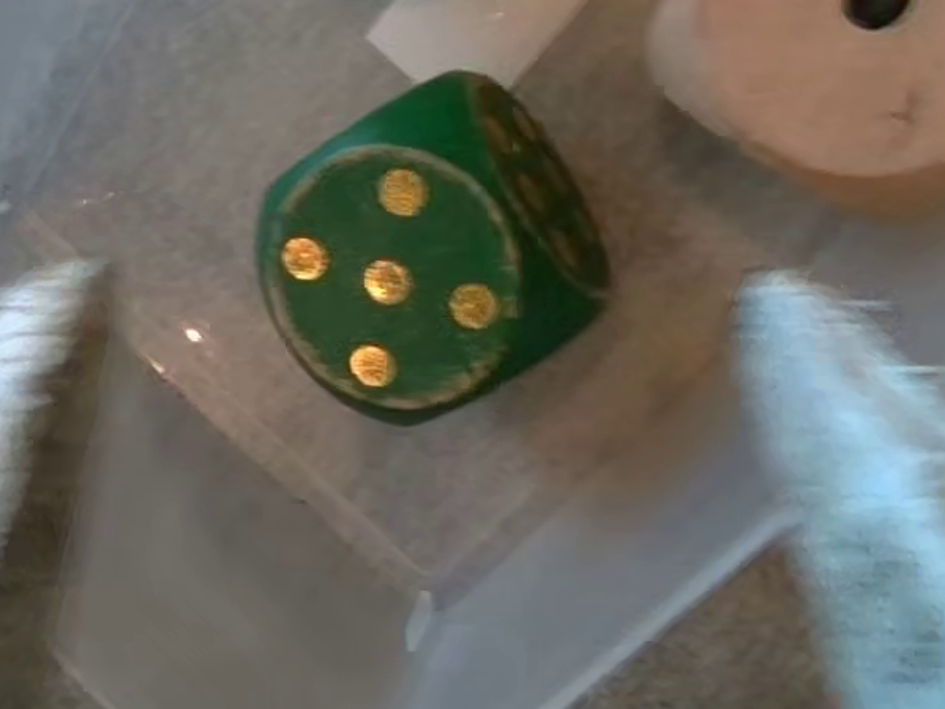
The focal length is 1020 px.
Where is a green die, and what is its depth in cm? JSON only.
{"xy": [423, 264], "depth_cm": 17.9}
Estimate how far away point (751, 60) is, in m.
0.159
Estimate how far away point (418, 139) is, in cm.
17.6
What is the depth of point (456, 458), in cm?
24.7
